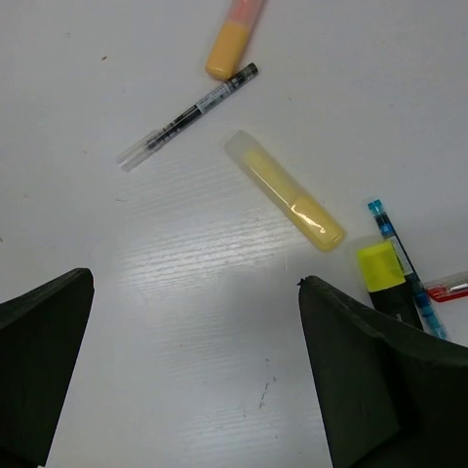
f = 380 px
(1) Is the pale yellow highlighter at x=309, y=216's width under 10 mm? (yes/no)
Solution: no
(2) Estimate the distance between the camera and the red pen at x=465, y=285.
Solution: 273 mm
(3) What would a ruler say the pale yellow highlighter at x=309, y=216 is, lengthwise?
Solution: 119 mm
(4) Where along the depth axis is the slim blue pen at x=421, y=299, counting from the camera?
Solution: 277 mm
